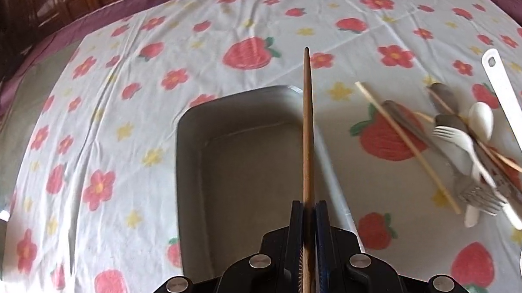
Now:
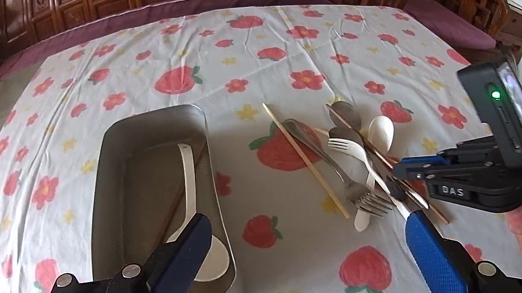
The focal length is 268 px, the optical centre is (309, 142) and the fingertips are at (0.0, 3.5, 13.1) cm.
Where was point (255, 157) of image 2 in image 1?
[359, 145]
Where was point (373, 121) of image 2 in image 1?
[473, 107]
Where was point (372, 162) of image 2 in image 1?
[477, 152]
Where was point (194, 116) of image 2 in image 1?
[290, 98]
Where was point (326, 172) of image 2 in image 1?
[434, 162]
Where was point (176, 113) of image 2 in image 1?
[267, 96]
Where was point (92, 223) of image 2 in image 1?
[175, 224]
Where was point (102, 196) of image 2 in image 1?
[183, 192]
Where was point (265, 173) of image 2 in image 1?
[372, 164]
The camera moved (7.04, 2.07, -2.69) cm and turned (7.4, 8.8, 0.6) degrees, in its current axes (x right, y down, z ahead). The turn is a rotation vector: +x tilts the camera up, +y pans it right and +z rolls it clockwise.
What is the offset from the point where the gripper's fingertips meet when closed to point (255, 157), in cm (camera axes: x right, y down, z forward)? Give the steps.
In image 1: (359, 145)
Lens distortion: small
Corrected for the turn = (359, 145) rotated by (-7.4, -8.8, -0.6) degrees = (318, 179)
Disparity in x = 318 - 255 = 63 px
Pixels from centre = 318 - 309 = 9 px
Depth = (focal length * move right - pixels from centre * move ahead) / disparity = (268 * 7.04 - 9 * (-2.69)) / 63 = (1886.72 - (-24.21)) / 63 = 1910.93 / 63 = 30.3 cm
Right of the camera = (x - centre x) * depth / focal length = (255 - 309) * 30.3 / 268 = -6.1 cm
Down from the camera = (y - centre y) * depth / focal length = (157 - 142) * 30.3 / 268 = 1.7 cm
From the fingertips = (right, down, depth) - fingertips = (-6.1, 1.7, 30.3) - (0.0, 3.5, 13.1) = (-6.1, -1.8, 17.2) cm
Is that point where the fingertips would close? no
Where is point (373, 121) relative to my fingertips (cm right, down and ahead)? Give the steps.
In image 1: (473, 107)
Lens distortion: too large to triangulate
Depth by eye: about 33.3 cm
Right of the camera: about 8.2 cm
Down from the camera: about -2.7 cm
From the fingertips = (right, down, depth) - fingertips = (8.2, -2.7, 33.3) - (0.0, 3.5, 13.1) = (8.2, -6.2, 20.2) cm
Is that point where the fingertips would close? no
